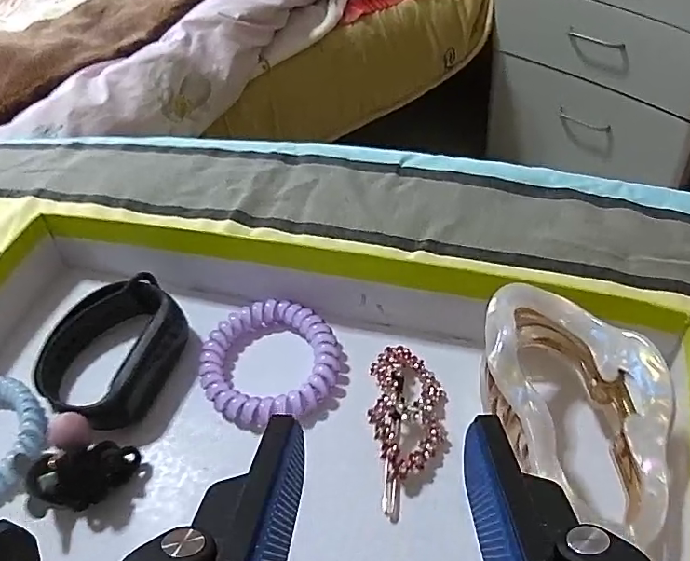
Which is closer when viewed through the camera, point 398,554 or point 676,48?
point 398,554

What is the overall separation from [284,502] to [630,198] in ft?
0.790

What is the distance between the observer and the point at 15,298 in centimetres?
23.1

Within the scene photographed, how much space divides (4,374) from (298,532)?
0.484 ft

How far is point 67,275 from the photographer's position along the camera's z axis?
25.3 centimetres

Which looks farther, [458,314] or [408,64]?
[408,64]

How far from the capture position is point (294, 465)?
0.358ft

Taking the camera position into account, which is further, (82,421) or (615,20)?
(615,20)

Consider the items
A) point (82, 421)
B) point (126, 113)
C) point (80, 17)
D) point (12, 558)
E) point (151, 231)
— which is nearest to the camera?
point (12, 558)

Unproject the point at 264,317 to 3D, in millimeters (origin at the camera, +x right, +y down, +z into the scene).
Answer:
(-31, 14, 220)

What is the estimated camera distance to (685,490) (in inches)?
5.66

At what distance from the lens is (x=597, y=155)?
90.3 centimetres

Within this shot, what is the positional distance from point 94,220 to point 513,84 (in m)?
0.877

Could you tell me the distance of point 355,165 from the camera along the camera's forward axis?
0.295m

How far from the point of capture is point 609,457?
6.69 inches

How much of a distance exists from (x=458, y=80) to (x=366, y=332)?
3.099 ft

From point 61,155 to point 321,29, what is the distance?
1.656 feet

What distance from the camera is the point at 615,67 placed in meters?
0.782

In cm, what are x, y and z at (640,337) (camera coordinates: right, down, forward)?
(8.5, 1.6, 15.0)

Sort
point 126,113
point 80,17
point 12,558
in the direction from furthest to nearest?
1. point 80,17
2. point 126,113
3. point 12,558

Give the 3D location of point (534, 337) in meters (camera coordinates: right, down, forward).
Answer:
(0.059, 0.018, 0.174)

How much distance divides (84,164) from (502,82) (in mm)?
818

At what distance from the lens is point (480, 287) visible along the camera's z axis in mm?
194
